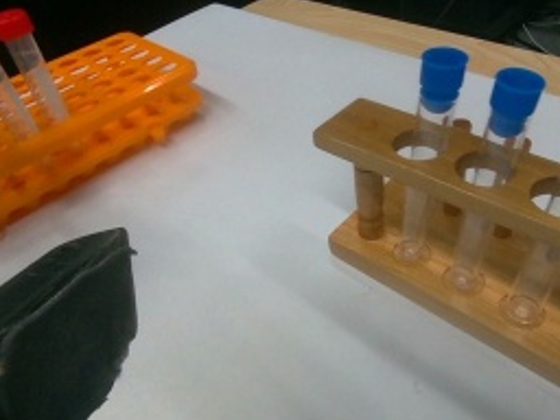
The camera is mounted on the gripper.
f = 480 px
- In this photo, with respect to the orange rack at pixel (132, 95), does the blue cap at pixel (519, 88) appear left or right?
- right
- Suppose the orange rack at pixel (132, 95) doesn't move. Would the blue cap at pixel (519, 88) have to travel farther from the camera or closer to the camera to reach it?
- farther
- Is the blue cap at pixel (519, 88) too broad to fit between fingers with a 3 cm opening?
- nope
